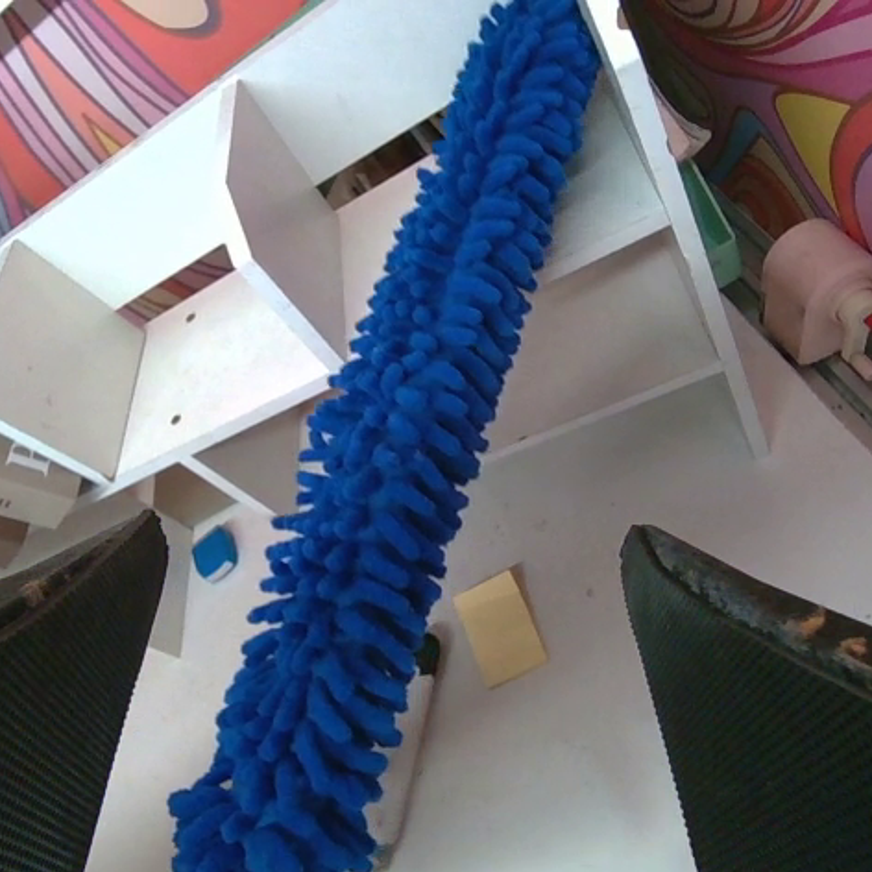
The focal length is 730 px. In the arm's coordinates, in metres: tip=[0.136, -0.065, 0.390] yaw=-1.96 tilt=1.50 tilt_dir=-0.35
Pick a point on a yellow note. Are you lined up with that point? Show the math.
Yellow note: pixel (503, 636)
Going straight down, the gripper lands at: (745, 813)
Gap right in the picture: about -0.138 m
Gap up in the picture: about 0.131 m
Picture right, in the arm's axes = (cos(yaw), sin(yaw)) = (cos(-1.96), sin(-1.96)) = (-0.379, -0.925)
Picture up, in the arm's axes = (-sin(yaw), cos(yaw)) = (0.925, -0.379)
Move = gap right * picture right + gap up * picture up = -0.138 * (-0.379, -0.925) + 0.131 * (0.925, -0.379) = (0.173, 0.078) m
Target = tip + move = (0.136, -0.065) + (0.173, 0.078) = (0.309, 0.013) m
Distance to move = sqrt(0.173^2 + 0.078^2) = 0.190 m
Lined up (within 0.02 m)? 0.190 >= 0.02, so no
